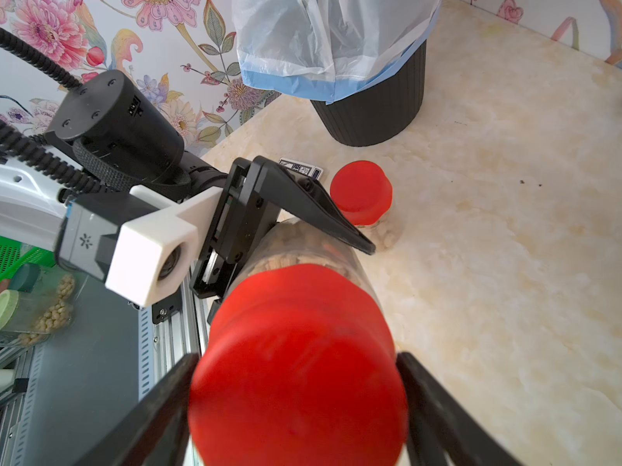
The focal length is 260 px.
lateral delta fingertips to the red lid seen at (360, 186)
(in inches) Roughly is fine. right: 3 inches
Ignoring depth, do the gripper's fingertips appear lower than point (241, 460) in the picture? no
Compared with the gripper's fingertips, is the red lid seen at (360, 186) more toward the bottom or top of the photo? top
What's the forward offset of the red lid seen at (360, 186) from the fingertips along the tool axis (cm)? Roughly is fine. 22 centimetres
